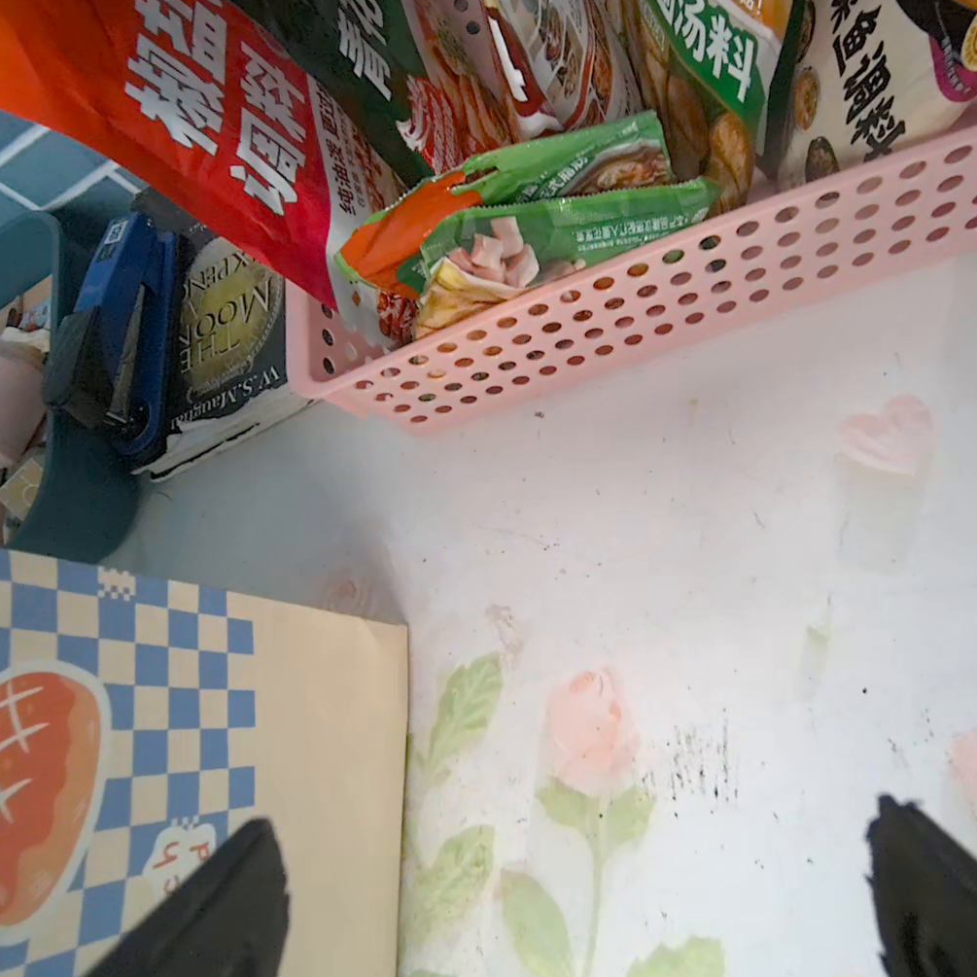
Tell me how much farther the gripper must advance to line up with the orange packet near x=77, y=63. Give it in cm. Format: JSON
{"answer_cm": 15.3}
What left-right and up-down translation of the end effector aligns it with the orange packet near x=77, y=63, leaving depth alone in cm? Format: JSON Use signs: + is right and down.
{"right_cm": -14.2, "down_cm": -10.0}
